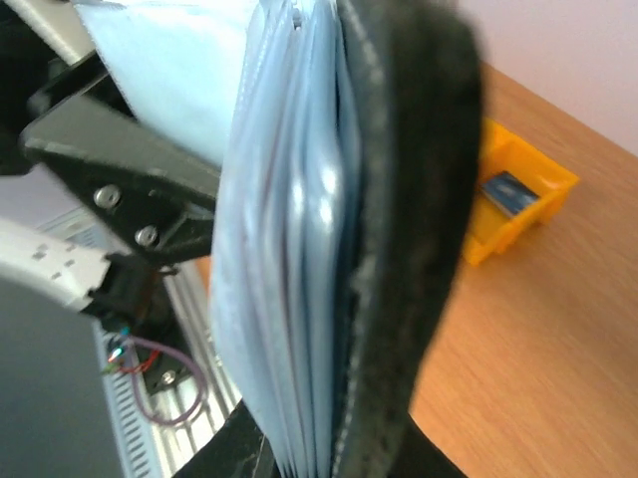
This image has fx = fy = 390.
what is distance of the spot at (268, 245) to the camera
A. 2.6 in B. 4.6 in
A
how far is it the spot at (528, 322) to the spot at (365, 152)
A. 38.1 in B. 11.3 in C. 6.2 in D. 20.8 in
D
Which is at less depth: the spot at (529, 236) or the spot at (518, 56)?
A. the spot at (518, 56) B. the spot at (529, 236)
B
